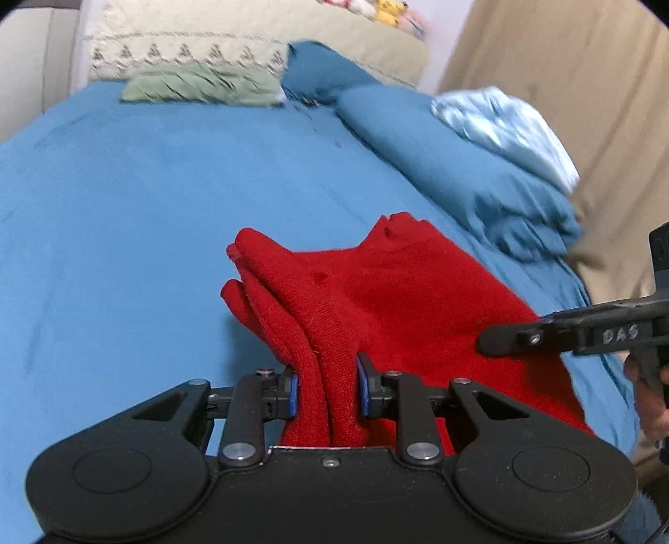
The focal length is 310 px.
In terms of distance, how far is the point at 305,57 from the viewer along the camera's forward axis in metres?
1.191

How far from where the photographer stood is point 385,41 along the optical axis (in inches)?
51.16

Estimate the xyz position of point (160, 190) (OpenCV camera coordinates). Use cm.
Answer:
(-29.6, -17.5, 45.9)

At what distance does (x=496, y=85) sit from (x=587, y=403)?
1.207m

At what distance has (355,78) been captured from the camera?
127.2cm

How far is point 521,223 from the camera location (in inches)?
25.05

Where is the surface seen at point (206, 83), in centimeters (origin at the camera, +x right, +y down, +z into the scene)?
(-47.8, -79.5, 91.9)

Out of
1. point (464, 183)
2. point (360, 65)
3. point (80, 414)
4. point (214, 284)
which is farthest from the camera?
point (360, 65)

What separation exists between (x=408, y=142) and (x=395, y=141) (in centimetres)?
5.1

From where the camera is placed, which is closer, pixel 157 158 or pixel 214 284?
pixel 214 284

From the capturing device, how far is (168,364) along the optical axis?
26.1cm

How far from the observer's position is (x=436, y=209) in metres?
0.705

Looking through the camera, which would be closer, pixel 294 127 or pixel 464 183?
pixel 464 183

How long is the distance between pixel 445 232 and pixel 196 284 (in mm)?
511

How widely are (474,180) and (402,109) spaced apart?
1.383ft

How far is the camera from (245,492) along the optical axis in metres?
0.050

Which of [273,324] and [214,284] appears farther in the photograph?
[214,284]

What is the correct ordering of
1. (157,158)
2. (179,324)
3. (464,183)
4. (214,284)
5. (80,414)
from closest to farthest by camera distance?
(80,414) → (179,324) → (214,284) → (157,158) → (464,183)

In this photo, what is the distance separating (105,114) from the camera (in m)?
0.657

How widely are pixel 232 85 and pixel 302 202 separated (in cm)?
80.4

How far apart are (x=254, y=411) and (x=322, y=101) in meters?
1.516

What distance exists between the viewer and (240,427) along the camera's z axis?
2.84 inches

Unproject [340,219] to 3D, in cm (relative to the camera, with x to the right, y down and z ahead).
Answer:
(1.6, -13.1, 55.6)
